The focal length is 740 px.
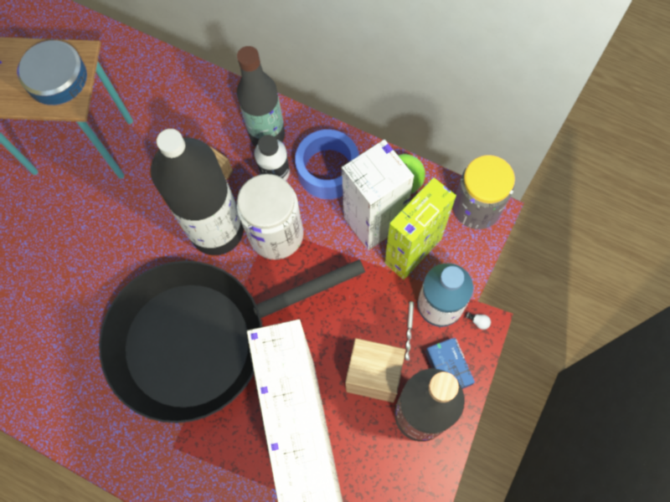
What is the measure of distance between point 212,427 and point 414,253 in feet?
1.276

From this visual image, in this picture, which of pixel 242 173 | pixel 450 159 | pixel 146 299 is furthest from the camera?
pixel 450 159

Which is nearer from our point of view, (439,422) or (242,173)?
(439,422)

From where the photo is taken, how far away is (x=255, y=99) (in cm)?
106.9

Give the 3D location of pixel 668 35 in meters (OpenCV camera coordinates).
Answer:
(1.045, -0.675, 2.302)

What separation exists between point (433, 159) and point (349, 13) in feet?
1.669

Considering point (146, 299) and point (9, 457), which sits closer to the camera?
point (146, 299)

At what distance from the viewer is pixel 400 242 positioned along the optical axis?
39.44 inches

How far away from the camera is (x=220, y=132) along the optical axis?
122.5 cm

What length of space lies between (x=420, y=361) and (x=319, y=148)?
379mm

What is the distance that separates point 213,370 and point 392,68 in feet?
2.621

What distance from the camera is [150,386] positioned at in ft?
3.579

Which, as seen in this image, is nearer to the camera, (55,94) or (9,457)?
(55,94)

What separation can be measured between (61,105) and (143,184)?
223 mm

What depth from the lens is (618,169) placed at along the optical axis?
2.164 meters

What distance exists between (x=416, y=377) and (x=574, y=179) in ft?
4.761

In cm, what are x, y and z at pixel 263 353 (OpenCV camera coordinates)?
(-7.8, 11.2, 80.5)

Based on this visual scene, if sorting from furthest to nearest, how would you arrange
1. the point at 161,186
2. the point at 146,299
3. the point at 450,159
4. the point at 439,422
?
the point at 450,159 > the point at 146,299 > the point at 161,186 > the point at 439,422

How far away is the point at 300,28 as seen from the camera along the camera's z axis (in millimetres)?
1606

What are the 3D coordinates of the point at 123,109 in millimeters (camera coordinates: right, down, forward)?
(-342, -230, 1190)

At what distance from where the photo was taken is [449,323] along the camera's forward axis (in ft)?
3.586

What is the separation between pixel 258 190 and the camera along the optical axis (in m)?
1.031

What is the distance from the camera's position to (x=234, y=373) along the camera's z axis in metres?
1.093
